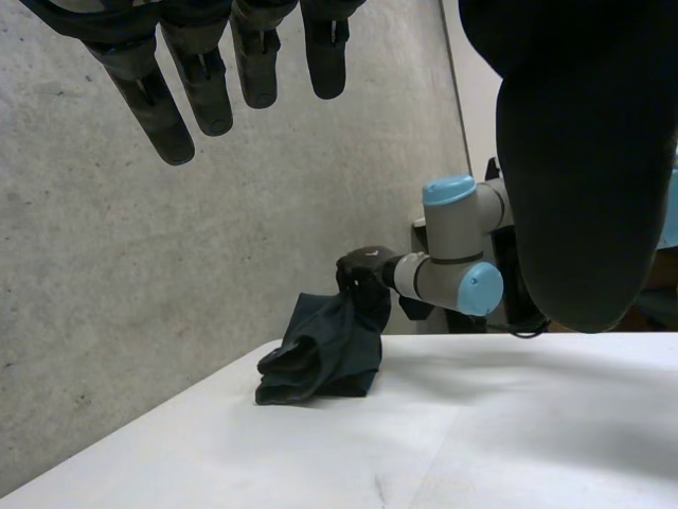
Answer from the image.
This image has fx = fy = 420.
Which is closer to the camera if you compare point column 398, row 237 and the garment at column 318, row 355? That's the garment at column 318, row 355.
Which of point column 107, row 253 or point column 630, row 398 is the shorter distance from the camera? Point column 630, row 398 is in front.
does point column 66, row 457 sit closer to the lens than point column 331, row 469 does no
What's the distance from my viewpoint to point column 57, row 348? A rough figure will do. Roughly 64 cm.
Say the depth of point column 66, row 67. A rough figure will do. The depth is 69 cm.
